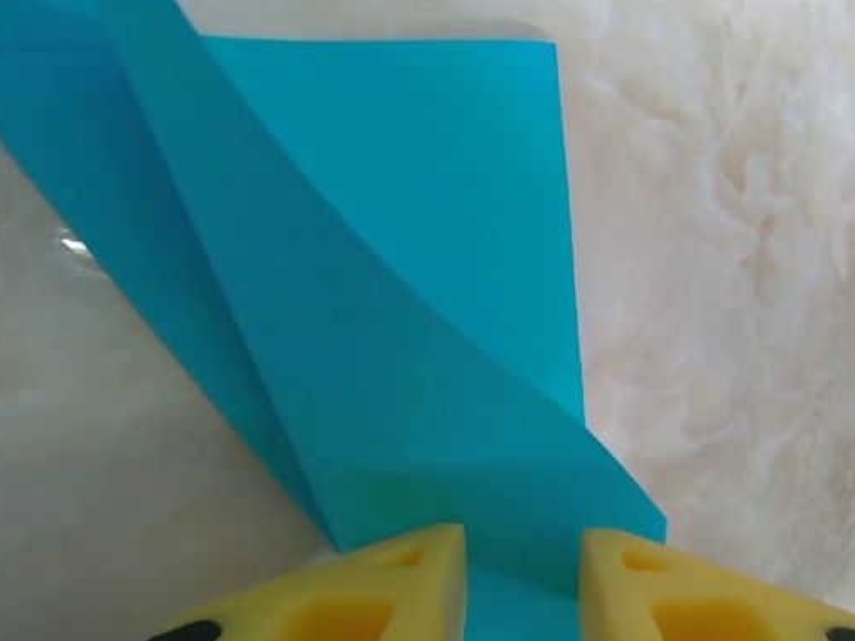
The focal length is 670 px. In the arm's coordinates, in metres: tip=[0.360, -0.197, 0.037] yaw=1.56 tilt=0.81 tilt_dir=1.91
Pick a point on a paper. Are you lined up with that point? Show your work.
Paper: pixel (331, 220)
Where the gripper would land, going straight down: (495, 539)
Gap right in the picture ≈ -0.020 m
Gap up in the picture ≈ 0.047 m
Picture right, in the arm's axes = (cos(yaw), sin(yaw)) = (cos(1.56), sin(1.56)) = (0.011, 1.000)
Picture up, in the arm's axes = (-sin(yaw), cos(yaw)) = (-1.000, 0.011)
Move = gap right × picture right + gap up × picture up = -0.020 × (0.011, 1.000) + 0.047 × (-1.000, 0.011) = (-0.047, -0.019) m
Goal = tip + move = (0.360, -0.197) + (-0.047, -0.019) = (0.313, -0.216) m
Length of the move = √((-0.047)² + (-0.019)²) = 0.051 m
Lined up (within 0.02 m)? 0.051 ≥ 0.02, so no
